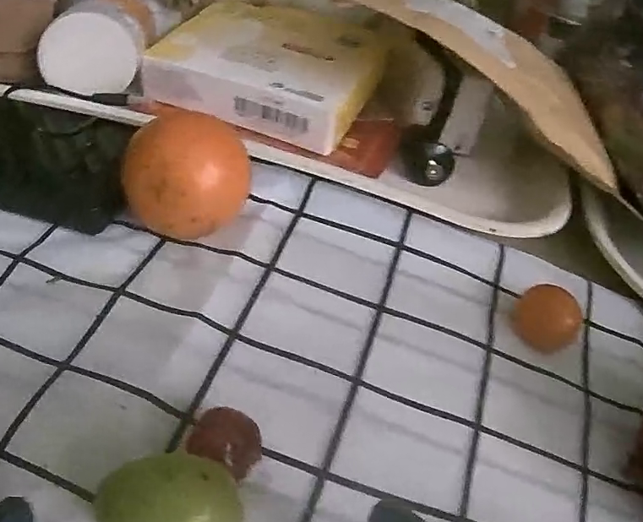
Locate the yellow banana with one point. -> Can't see any yellow banana.
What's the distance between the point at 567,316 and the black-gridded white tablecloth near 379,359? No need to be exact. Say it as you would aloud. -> Eighty-two millimetres.
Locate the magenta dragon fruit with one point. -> No magenta dragon fruit in this image.
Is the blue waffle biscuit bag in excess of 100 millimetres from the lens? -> Can't see any blue waffle biscuit bag.
